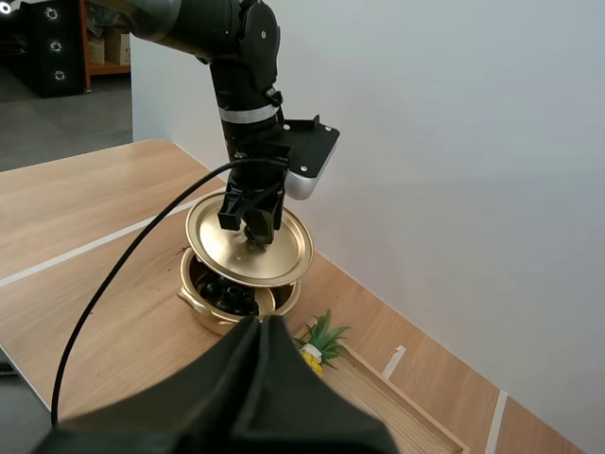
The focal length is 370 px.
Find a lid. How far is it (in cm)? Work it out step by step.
Position in the image: (248, 248)
Opposite edges: (185, 222), (311, 260)
Span in pixels = √((311 − 185)² + (260 − 222)²) = 132 px
Physical span ≈ 16.8 cm
Depth = focal length × physical span / span in pixels = 370 × 16.8 / 132 = 47.1 cm
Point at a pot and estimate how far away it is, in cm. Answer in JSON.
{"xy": [214, 317], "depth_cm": 44.4}
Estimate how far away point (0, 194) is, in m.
0.57
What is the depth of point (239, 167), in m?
0.39
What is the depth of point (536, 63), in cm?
39.5
